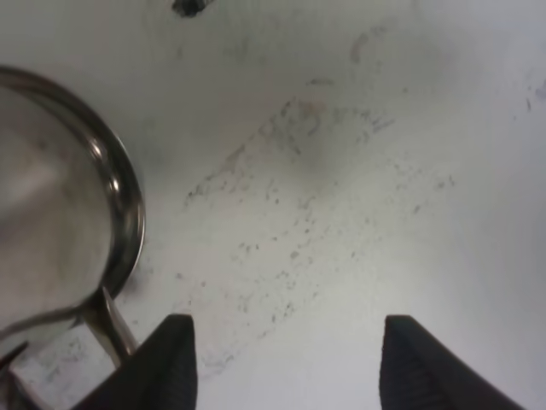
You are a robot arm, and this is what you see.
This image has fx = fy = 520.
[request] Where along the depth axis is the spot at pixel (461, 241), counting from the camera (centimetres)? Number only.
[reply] 18.6
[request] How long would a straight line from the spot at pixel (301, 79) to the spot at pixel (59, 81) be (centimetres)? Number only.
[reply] 8.2
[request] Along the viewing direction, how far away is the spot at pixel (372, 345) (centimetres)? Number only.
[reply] 19.7
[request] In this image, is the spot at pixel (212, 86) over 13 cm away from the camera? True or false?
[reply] True
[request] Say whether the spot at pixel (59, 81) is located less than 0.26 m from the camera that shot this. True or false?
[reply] True
